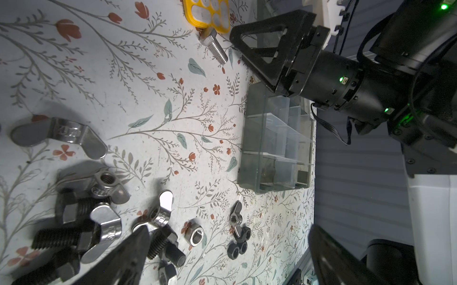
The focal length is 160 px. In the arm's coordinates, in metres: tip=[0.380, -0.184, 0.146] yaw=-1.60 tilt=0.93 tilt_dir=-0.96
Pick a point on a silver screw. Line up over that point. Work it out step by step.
Silver screw: at (215, 48)
Going straight down, the gripper lands at: (142, 194)
Offset right in the picture ≈ 0.091 m
Offset up in the picture ≈ 0.190 m
Picture right, in the arm's axes = (cos(yaw), sin(yaw)) = (cos(-1.60), sin(-1.60)) = (-0.029, -1.000)
Picture up, in the arm's axes = (-sin(yaw), cos(yaw)) = (1.000, -0.029)
Move = offset right × picture right + offset up × picture up = 0.091 × (-0.029, -1.000) + 0.190 × (1.000, -0.029) = (0.187, -0.097) m
Goal = tip + move = (0.380, -0.184) + (0.187, -0.097) = (0.567, -0.281) m
Distance to move = √(0.187² + (-0.097)²) = 0.211 m
Lined up before the move (within 0.02 m)? 0.211 ≥ 0.02, so no
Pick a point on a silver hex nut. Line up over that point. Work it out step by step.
Silver hex nut: at (194, 235)
Going straight down, the gripper lands at: (142, 194)
Offset right in the picture ≈ 0.068 m
Offset up in the picture ≈ -0.067 m
Picture right, in the arm's axes = (cos(yaw), sin(yaw)) = (cos(-1.60), sin(-1.60)) = (-0.029, -1.000)
Picture up, in the arm's axes = (-sin(yaw), cos(yaw)) = (1.000, -0.029)
Move = offset right × picture right + offset up × picture up = 0.068 × (-0.029, -1.000) + (-0.067) × (1.000, -0.029) = (-0.069, -0.066) m
Goal = tip + move = (0.380, -0.184) + (-0.069, -0.066) = (0.311, -0.250) m
Distance to move = √((-0.069)² + (-0.066)²) = 0.095 m
Lined up before the move (within 0.02 m)? 0.095 ≥ 0.02, so no
